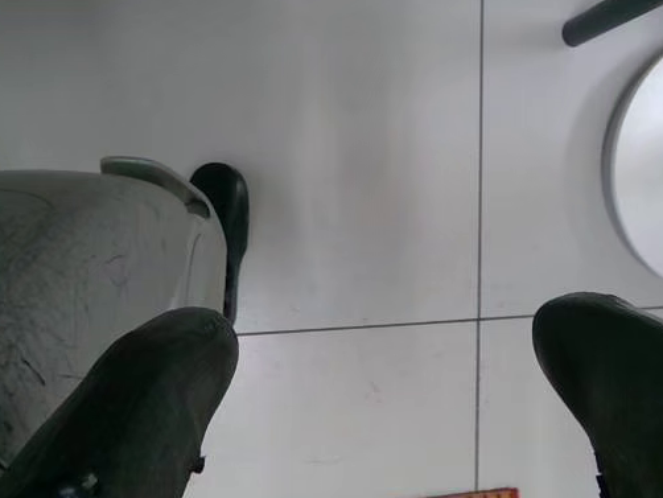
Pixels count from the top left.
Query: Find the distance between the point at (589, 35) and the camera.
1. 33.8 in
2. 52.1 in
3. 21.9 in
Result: 3
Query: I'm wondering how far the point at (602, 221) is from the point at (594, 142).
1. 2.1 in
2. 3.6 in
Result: 2
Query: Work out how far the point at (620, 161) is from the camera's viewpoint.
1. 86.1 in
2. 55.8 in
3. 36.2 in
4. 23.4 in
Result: 4
